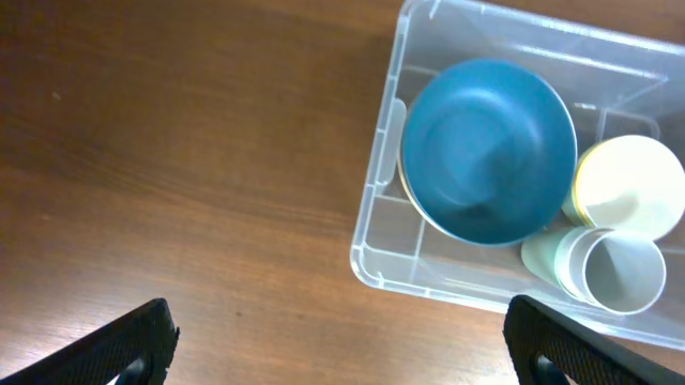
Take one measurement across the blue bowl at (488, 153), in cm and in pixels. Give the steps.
Physical size ≈ 20.1 cm
Edge pixels: (460, 239), (517, 66)
Apparent size = √((517 − 460)² + (239 − 66)²) = 182 px
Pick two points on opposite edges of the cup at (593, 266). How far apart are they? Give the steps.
Physical size ≈ 7.0 cm
Edge pixels: (581, 299), (607, 229)
Apparent size = √((607 − 581)² + (299 − 229)²) = 75 px
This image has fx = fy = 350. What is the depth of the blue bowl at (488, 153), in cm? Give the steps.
Depth = focal length × physical size ÷ apparent size = 350 × 20.1 ÷ 182 = 38.7 cm
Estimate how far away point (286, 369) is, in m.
0.438
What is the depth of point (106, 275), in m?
0.438
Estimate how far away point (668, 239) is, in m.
0.451
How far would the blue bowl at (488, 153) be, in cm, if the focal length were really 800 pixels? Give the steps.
Depth = focal length × physical size ÷ apparent size = 800 × 20.1 ÷ 182 = 88.4 cm
